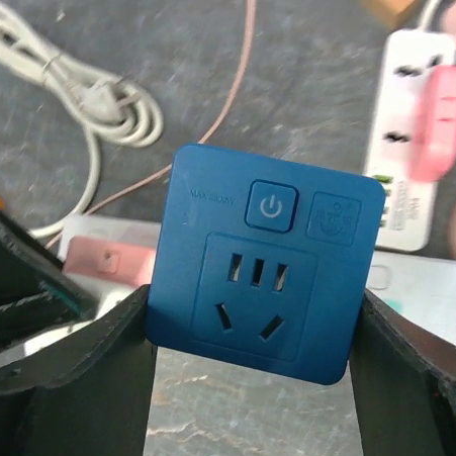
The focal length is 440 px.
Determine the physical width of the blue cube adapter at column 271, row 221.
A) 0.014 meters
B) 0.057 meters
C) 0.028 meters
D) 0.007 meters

B

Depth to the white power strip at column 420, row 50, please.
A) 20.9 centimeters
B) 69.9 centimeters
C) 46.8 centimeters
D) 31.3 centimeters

D

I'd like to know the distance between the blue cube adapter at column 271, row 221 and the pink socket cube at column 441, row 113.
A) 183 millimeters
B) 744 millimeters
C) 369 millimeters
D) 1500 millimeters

A

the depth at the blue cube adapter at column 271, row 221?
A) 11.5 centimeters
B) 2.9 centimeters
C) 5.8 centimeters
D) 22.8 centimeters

A

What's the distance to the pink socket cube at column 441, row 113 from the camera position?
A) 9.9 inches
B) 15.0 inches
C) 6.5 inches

A

